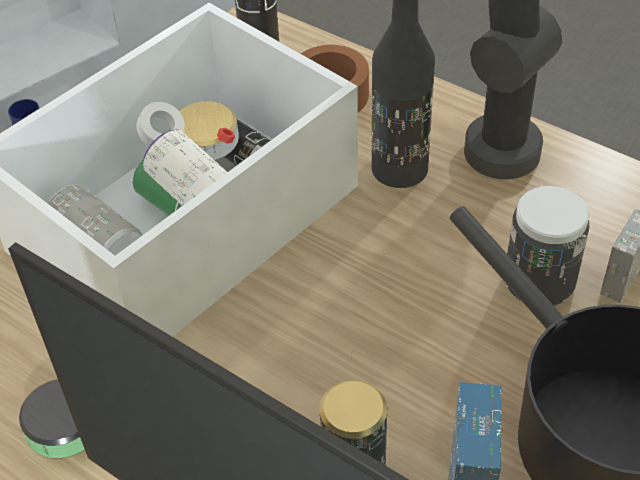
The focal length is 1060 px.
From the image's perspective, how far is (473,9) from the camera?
305.5 cm

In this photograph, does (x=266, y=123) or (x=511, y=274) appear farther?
(x=266, y=123)

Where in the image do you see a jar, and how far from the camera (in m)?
(550, 240), 1.167 m

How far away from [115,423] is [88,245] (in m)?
0.26

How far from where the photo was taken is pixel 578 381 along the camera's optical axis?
3.868ft

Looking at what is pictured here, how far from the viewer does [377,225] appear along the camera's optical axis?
135.0 cm

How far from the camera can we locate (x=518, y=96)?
1.31m

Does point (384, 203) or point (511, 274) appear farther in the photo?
point (384, 203)

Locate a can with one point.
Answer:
(357, 416)

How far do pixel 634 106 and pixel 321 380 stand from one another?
1832 millimetres

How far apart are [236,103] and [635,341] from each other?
63.8 centimetres

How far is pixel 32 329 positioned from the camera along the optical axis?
49.48 inches

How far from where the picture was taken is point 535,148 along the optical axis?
1385 millimetres

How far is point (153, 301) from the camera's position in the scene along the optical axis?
3.861 ft

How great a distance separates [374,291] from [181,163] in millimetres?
277

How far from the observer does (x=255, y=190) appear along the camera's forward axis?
121.9 centimetres

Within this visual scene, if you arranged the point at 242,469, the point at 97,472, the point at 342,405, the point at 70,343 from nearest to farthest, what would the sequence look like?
the point at 242,469 → the point at 70,343 → the point at 342,405 → the point at 97,472

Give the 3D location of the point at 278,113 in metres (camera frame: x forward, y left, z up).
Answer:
(1.410, 0.055, 0.168)

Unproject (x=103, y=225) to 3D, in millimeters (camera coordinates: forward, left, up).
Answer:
(1256, 257, 17)
